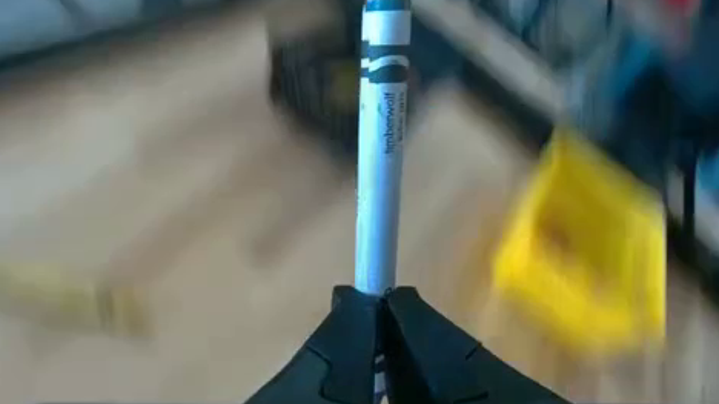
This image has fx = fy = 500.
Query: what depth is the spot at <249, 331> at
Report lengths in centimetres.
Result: 25.8 cm
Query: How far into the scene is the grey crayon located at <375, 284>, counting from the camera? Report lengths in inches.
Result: 3.9 in
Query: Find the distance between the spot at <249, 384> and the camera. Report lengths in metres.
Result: 0.240 m
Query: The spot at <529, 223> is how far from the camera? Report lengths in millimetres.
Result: 350 mm
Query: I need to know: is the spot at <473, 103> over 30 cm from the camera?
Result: yes
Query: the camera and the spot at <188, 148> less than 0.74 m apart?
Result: yes
